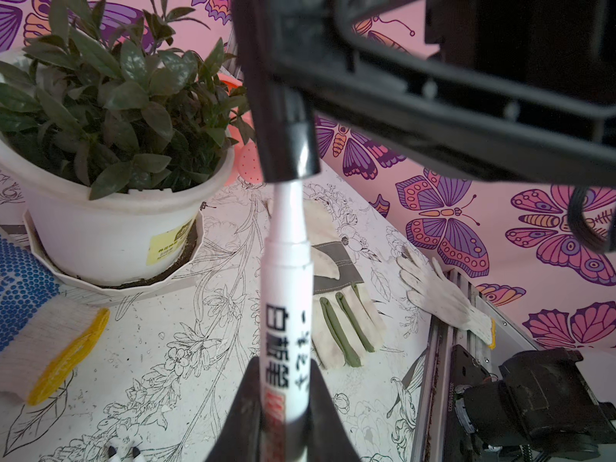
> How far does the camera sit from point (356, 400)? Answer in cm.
31.8cm
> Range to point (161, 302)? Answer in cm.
25.5cm
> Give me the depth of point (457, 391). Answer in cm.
40.1cm
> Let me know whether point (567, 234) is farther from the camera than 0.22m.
Yes
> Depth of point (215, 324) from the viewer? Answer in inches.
10.8in
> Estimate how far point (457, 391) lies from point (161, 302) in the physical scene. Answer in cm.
41.8cm
